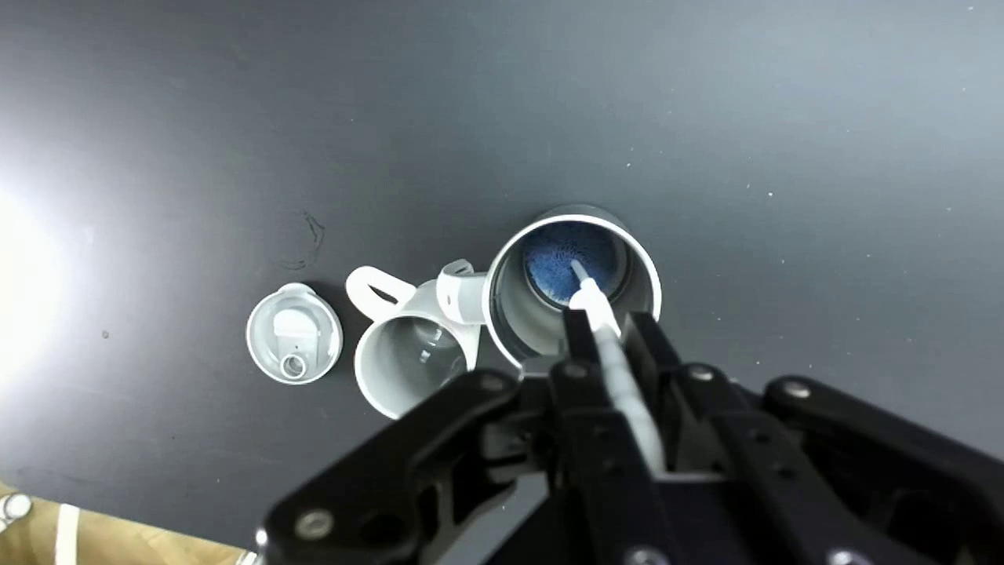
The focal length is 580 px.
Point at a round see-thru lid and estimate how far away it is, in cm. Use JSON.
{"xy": [295, 333], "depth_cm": 52.8}
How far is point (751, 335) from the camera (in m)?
0.51
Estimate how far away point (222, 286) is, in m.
0.54
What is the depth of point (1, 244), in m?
0.54
